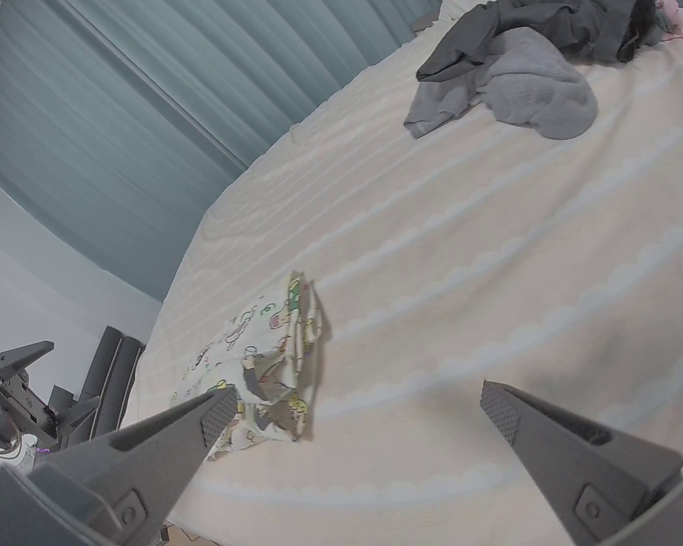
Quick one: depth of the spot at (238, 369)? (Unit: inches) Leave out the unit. 8.9
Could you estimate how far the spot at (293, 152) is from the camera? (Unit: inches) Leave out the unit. 32.6
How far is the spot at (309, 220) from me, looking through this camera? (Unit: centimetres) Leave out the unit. 45.0
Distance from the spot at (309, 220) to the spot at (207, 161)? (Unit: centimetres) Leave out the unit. 141.8
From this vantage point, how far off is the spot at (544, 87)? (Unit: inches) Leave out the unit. 7.0
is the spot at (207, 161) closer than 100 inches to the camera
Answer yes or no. yes
